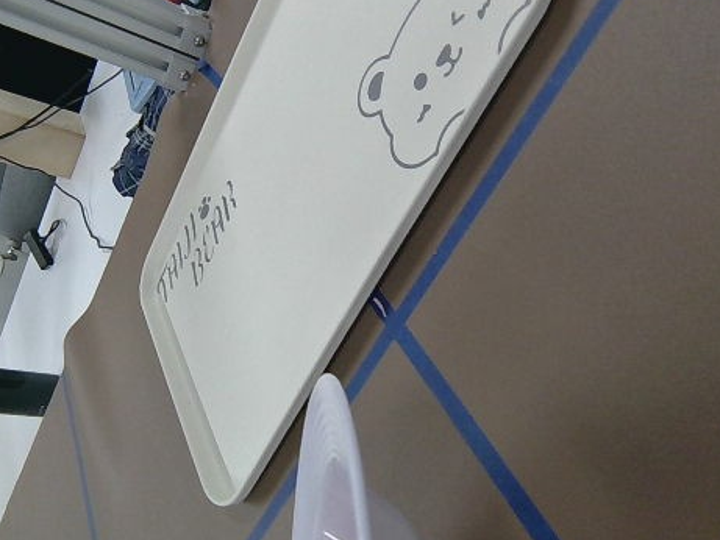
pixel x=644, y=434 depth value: 0.260m
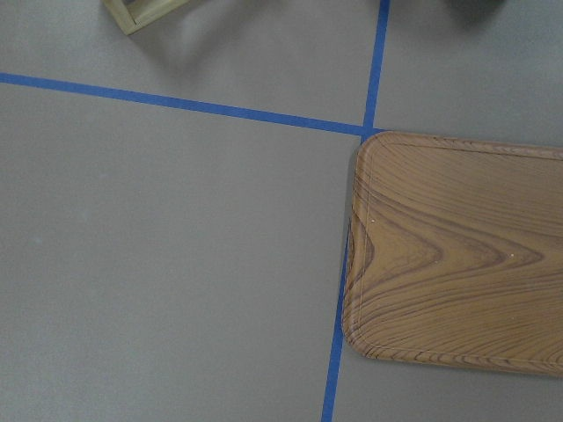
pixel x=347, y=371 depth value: 0.388m
